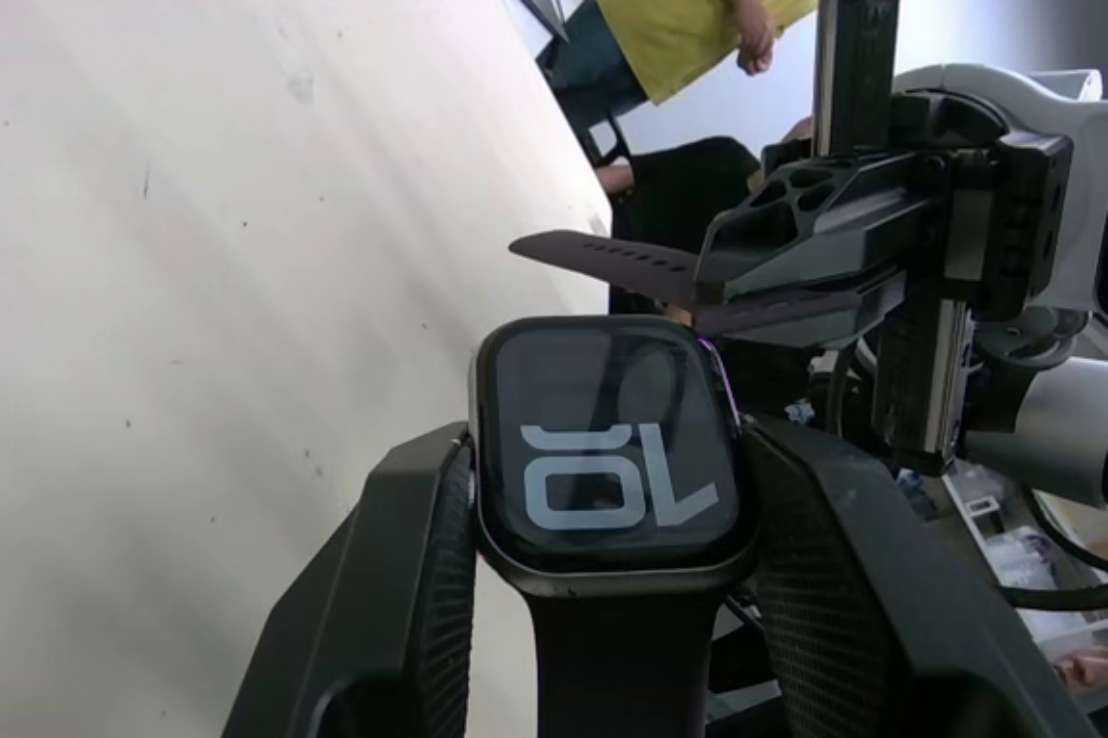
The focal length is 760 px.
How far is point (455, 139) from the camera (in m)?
0.351
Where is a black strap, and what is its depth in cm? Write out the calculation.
Location: (623, 661)
Edges: (539, 716), (703, 714)
Size in the image = √((703 − 539)² + (716 − 714)²) = 164 px
Real size ≈ 2.0 cm
Distance from the camera = focal length × real size ÷ size in the image = 760 × 2.0 ÷ 164 = 9.3 cm
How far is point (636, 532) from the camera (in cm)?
8.6
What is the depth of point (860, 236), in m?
0.130
